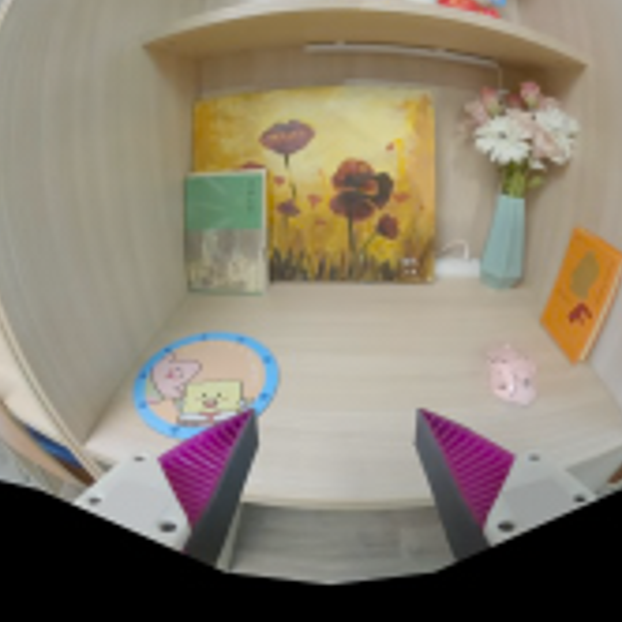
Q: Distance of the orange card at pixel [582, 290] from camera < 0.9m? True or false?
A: True.
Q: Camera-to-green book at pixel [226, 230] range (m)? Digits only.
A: 0.61
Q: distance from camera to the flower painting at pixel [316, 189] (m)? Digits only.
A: 0.60
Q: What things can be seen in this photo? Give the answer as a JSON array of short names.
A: ["flower painting", "green book", "vase of flowers", "orange book or card", "round cartoon mat", "small pink object", "wooden desk", "shelf", "gripper fingers"]
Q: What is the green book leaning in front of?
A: The green book is in front of the yellow painting of flowers.
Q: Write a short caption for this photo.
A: A gripper facing a decorated wooden desk nook
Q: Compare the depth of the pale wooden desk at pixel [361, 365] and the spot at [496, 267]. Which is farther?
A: spot at [496, 267]
